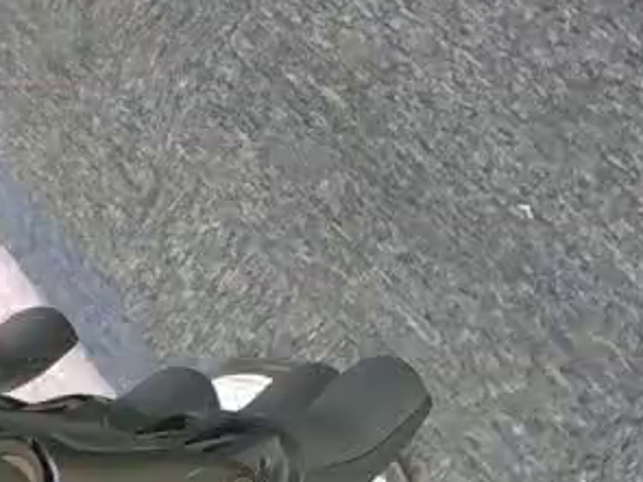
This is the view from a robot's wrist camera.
Prompt: The surface at column 142, row 173 vs the surface at column 373, row 214, which is nearer the lens? Answer in a sentence.
Response: The surface at column 373, row 214 is nearer the lens.

Prompt: The surface at column 125, row 57 to the surface at column 251, row 199, how far? Tell me briefly.
Response: Estimated: 9.4 inches.

Prompt: depth from camera for the surface at column 75, row 182
Answer in a sentence.
Response: The surface at column 75, row 182 sits about 48.1 inches away.

Prompt: What's the camera's distance to the surface at column 136, row 38? Answer in a sentence.
Response: The camera is 43.2 inches from the surface at column 136, row 38.

